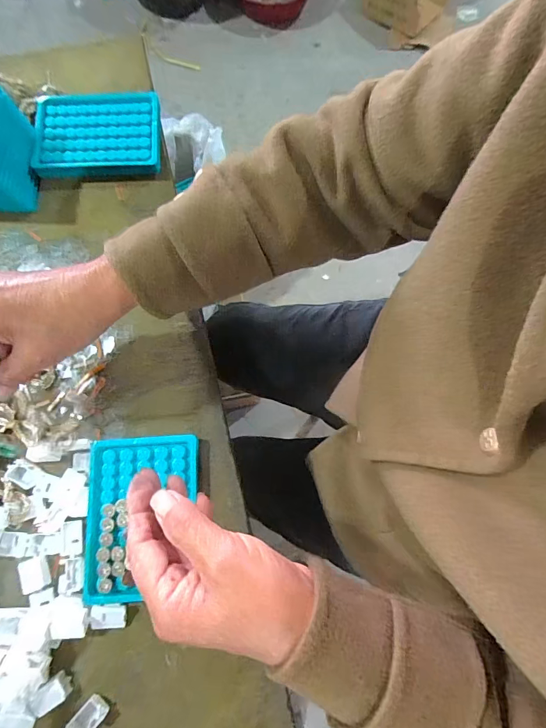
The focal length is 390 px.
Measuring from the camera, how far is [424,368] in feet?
0.820

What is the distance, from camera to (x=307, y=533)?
0.533m

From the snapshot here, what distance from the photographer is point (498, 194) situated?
17.5cm

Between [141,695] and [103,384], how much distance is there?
260 mm

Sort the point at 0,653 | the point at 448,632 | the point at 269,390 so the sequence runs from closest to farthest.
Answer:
the point at 448,632, the point at 0,653, the point at 269,390

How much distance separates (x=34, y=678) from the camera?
295mm

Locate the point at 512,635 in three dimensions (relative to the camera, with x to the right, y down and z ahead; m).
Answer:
(0.108, 0.122, 0.174)

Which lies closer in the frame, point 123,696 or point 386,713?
point 386,713

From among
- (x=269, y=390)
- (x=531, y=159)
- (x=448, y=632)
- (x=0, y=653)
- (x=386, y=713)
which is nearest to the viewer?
(x=531, y=159)

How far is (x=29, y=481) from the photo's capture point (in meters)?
0.342

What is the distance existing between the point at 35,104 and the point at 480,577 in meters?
0.589

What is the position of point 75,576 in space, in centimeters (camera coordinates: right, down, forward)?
(-16.5, 17.7, 32.3)

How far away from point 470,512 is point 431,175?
19.5 centimetres

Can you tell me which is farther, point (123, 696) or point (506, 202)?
point (123, 696)

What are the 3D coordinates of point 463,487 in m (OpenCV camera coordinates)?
(0.112, 0.073, 0.227)

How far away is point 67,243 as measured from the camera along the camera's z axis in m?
0.403

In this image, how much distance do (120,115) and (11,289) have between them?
0.937 feet

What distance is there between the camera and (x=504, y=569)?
0.619 ft

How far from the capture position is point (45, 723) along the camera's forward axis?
11.64 inches

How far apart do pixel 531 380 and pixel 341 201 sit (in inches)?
7.16

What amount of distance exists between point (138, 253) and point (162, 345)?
0.437 ft

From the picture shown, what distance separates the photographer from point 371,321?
0.472 metres
